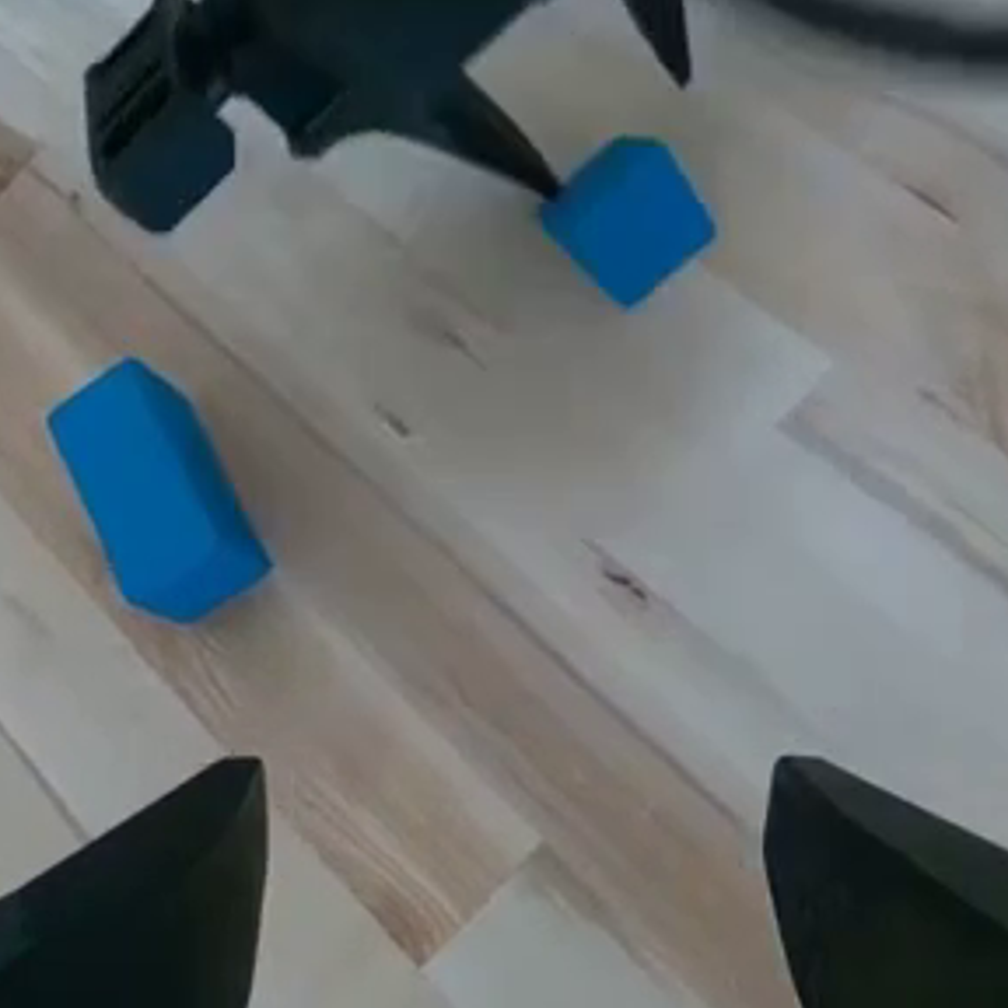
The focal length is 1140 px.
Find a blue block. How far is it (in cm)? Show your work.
Location: (187, 558)
Edges: (95, 378), (211, 610)
Span in the image = √((211 − 95)² + (610 − 378)²) = 259 px
Physical span ≈ 6.7 cm
Distance = focal length × physical span / span in the image = 1140 × 6.7 / 259 = 29.5 cm
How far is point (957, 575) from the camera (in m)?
0.26
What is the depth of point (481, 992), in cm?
27.1
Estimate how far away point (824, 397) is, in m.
0.27
